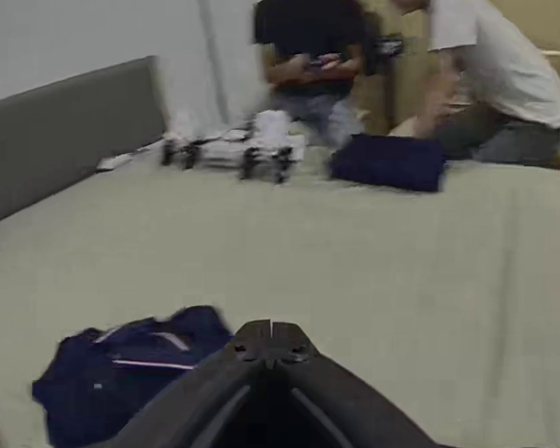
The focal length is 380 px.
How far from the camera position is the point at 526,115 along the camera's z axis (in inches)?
39.70

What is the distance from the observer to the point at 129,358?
41.9 cm

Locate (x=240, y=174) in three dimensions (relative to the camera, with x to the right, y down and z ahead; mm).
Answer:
(-122, -150, 1153)

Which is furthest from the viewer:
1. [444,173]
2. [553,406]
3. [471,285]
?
[444,173]

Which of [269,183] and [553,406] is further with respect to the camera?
[269,183]

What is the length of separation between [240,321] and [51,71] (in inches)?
47.69

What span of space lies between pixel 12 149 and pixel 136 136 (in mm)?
548

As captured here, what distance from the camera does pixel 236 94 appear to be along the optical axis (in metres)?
2.03

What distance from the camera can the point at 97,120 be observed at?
4.343ft

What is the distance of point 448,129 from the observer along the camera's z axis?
122.8cm

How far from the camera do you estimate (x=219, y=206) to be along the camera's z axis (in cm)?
97.6

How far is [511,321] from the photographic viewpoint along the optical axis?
1.610 ft

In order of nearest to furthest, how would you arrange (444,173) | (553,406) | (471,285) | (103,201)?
(553,406) → (471,285) → (444,173) → (103,201)

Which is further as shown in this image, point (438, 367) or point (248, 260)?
point (248, 260)

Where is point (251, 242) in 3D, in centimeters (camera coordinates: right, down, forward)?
(-5.9, 4.0, 80.1)

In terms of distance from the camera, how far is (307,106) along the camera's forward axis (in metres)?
1.41

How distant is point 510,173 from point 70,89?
146.9cm

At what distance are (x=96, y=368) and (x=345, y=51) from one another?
1335mm

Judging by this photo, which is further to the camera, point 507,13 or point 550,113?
point 507,13

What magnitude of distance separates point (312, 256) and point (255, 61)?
1.72 meters

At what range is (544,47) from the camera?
142.0 cm

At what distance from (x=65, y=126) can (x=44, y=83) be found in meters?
0.19

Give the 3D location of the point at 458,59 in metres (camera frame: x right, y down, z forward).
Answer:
(0.543, -0.476, 0.990)
